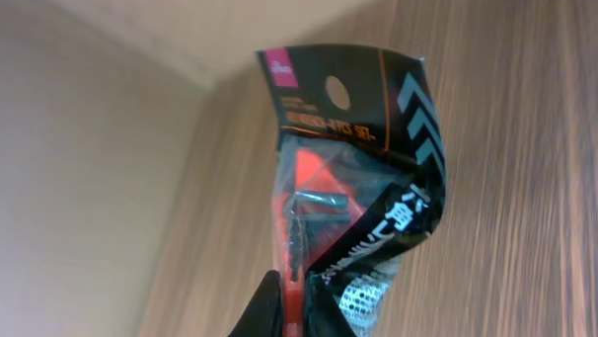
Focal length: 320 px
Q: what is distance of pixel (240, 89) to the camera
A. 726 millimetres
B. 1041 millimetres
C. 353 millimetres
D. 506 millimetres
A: D. 506 millimetres
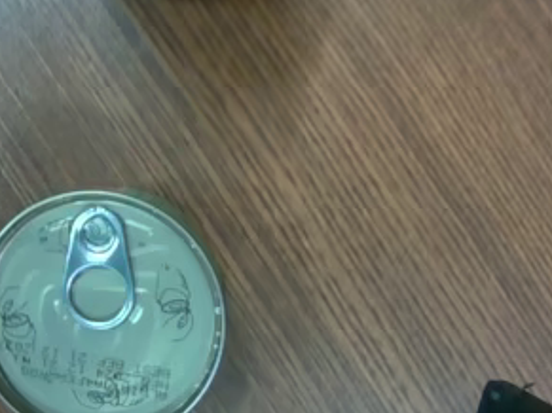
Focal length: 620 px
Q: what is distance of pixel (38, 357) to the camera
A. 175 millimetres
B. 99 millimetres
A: A. 175 millimetres
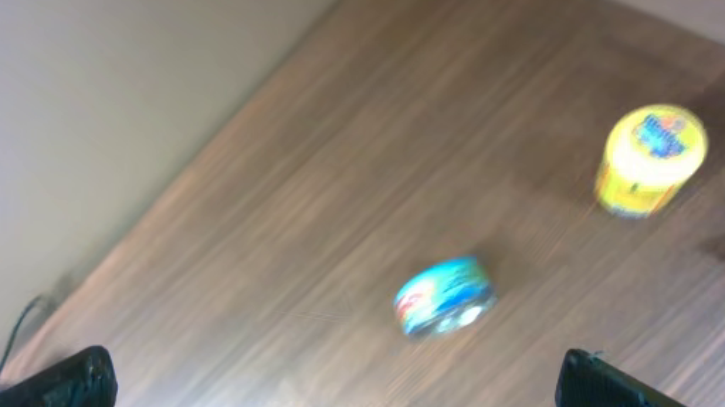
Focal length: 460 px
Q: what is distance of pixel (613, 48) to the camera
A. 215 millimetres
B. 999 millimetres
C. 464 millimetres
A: C. 464 millimetres
